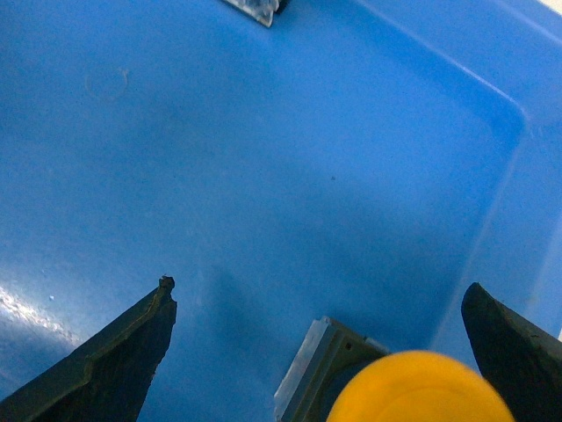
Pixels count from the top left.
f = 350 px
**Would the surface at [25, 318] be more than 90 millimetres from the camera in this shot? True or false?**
True

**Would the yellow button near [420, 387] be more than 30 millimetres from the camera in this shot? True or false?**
True

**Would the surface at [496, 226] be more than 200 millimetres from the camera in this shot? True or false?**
False

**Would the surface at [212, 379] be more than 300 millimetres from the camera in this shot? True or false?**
False

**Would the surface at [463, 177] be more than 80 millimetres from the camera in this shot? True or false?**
True

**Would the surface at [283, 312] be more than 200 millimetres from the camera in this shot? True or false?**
False

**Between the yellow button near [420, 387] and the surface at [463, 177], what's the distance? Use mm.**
119 millimetres

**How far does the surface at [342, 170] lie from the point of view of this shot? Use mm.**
150 millimetres

